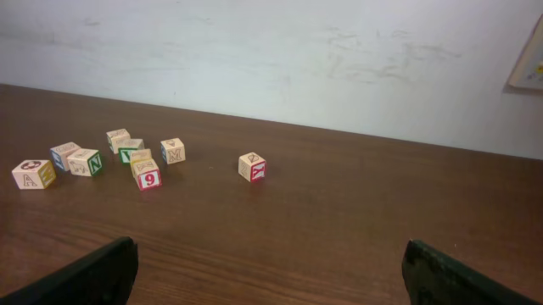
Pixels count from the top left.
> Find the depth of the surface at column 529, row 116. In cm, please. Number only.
53.7
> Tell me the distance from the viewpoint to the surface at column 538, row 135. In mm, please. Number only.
552
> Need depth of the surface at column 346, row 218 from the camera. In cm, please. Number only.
36.9
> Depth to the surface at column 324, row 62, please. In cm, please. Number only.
56.3
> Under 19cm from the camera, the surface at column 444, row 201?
no
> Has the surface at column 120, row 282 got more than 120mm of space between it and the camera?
no
